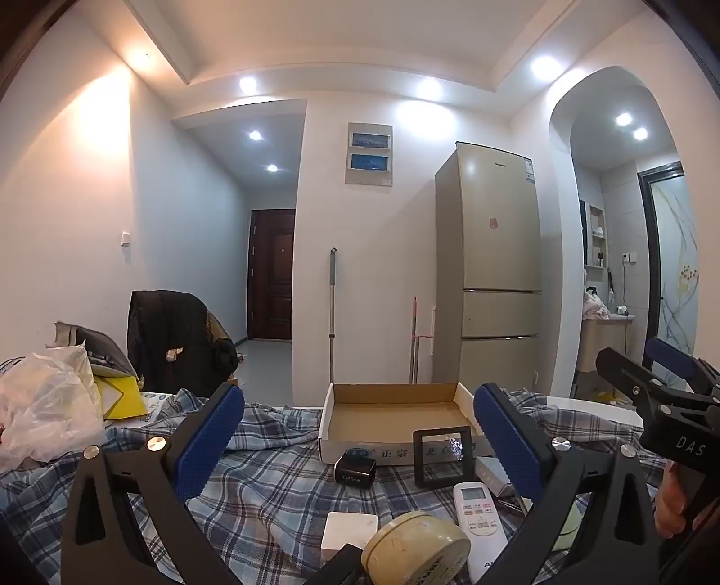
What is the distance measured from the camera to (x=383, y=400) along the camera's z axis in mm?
479

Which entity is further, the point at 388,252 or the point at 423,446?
the point at 388,252

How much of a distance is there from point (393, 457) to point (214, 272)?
132.37 inches

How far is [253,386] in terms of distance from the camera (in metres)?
2.357

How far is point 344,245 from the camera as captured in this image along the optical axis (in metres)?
1.757

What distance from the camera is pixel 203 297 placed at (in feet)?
9.100

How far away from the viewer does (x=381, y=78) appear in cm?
150.7

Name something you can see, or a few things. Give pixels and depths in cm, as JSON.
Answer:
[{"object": "small black box", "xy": [356, 468], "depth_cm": 26.2}, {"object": "white flat box", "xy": [349, 531], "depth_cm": 17.5}, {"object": "fridge", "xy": [495, 270], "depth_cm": 131.3}, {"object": "dark chair", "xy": [176, 338], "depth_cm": 121.1}, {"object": "white remote", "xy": [477, 518], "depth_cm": 18.3}, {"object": "hallway door", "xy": [272, 275], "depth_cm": 428.8}]

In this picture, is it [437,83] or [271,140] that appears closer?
[437,83]

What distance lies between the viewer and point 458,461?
291mm

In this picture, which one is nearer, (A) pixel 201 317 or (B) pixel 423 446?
(B) pixel 423 446

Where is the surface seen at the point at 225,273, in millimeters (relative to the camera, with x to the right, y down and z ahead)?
(-1808, -404, 3396)

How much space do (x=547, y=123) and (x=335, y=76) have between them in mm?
1565

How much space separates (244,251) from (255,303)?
0.871 metres

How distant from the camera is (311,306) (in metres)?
1.760

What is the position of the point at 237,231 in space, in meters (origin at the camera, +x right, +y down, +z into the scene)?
(-1.823, -1.077, 3.740)

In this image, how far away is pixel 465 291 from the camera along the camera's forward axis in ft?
4.328

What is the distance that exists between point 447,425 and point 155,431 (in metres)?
0.420
